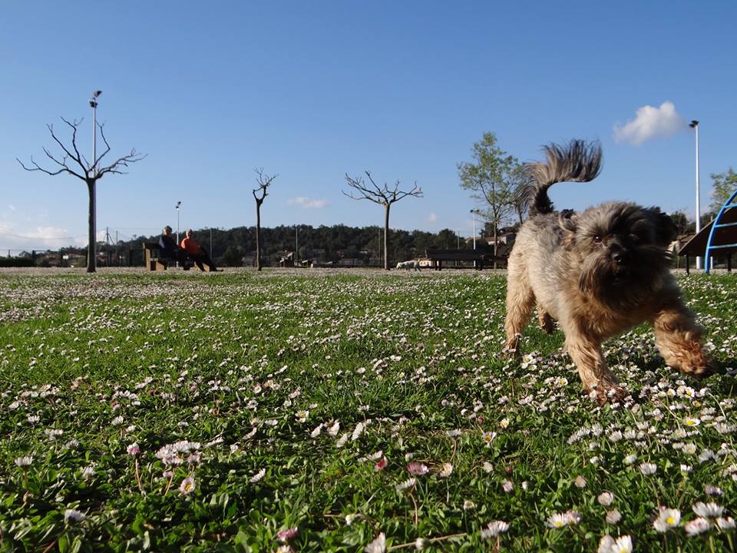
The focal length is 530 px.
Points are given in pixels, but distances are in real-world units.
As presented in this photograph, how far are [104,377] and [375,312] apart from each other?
499 centimetres

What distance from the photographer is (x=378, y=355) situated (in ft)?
19.1

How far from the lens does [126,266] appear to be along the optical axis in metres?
50.9

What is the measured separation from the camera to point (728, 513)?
2.12 metres

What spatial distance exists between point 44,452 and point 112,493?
2.67 feet

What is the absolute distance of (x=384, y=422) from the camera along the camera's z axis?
376 centimetres

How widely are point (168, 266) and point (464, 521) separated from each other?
3605 centimetres

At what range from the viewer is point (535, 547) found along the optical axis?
201cm

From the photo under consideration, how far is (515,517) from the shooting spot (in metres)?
2.30

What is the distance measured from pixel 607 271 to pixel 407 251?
54.7 metres

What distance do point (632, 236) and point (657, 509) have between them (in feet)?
9.57

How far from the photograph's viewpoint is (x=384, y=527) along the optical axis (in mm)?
2260

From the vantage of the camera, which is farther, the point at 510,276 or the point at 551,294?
the point at 510,276

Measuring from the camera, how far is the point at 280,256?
200ft

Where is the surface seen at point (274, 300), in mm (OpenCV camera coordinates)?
(-2145, 551, 12062)

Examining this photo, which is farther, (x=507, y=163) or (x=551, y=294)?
(x=507, y=163)

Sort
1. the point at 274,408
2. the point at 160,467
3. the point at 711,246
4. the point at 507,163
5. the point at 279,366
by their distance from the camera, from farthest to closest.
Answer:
the point at 507,163
the point at 711,246
the point at 279,366
the point at 274,408
the point at 160,467

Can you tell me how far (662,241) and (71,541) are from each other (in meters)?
4.85

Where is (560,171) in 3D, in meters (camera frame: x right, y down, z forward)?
(2.50, -1.37, 6.90)

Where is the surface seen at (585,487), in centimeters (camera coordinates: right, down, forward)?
(101, 98, 247)

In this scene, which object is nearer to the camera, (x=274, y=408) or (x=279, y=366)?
(x=274, y=408)

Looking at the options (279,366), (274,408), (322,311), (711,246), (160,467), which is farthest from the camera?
(711,246)

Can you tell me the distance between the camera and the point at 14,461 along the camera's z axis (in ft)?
10.2
